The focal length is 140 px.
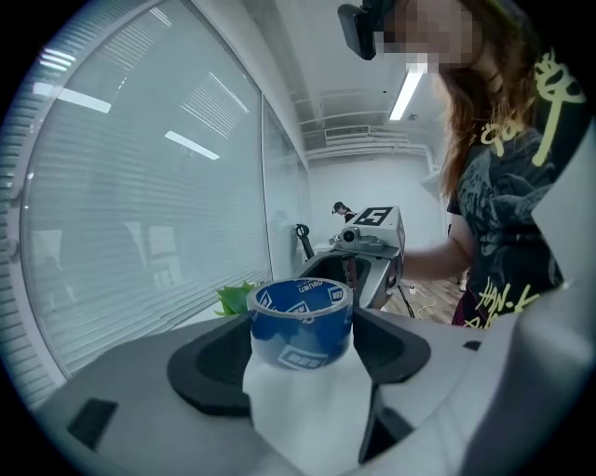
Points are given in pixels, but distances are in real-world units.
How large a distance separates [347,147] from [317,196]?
1287 millimetres

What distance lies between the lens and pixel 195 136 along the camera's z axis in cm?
41.9

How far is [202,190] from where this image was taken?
490 mm

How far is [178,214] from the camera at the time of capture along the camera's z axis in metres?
0.39

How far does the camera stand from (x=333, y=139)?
2490mm

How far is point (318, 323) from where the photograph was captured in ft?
0.26

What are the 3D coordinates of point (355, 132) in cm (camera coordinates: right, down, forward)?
(112.1, -214.5, 228.2)

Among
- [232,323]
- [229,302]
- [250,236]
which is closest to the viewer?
[232,323]

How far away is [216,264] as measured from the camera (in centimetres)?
55.1

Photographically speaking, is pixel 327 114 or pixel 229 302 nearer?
pixel 229 302

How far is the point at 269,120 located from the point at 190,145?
1080mm

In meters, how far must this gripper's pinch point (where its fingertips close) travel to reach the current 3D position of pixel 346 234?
0.14

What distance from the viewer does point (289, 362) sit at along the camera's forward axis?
0.07m

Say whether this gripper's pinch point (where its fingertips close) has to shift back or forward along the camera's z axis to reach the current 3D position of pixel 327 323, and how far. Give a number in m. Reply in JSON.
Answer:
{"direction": "back", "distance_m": 0.032}

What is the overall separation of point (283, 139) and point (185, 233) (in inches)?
65.04

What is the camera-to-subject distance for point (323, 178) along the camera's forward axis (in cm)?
315.4

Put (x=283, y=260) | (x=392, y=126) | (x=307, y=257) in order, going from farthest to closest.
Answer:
(x=392, y=126) > (x=307, y=257) > (x=283, y=260)

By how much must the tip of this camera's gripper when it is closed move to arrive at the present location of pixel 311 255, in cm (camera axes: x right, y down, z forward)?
(13.7, 12.8, 150.4)

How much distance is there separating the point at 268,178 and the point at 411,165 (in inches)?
142.39

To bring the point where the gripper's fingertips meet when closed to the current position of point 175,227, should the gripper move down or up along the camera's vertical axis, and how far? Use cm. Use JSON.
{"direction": "up", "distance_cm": 9.5}

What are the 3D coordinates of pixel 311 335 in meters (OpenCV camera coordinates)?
(0.008, 0.059, 0.076)

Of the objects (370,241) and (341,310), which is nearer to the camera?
(341,310)

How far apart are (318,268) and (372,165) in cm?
365.6

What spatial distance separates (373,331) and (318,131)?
357.2cm

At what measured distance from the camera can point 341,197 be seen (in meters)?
3.10

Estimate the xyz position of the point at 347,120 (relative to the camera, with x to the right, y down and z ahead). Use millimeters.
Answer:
(1076, -2643, 2447)

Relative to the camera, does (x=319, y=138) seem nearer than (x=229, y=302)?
No
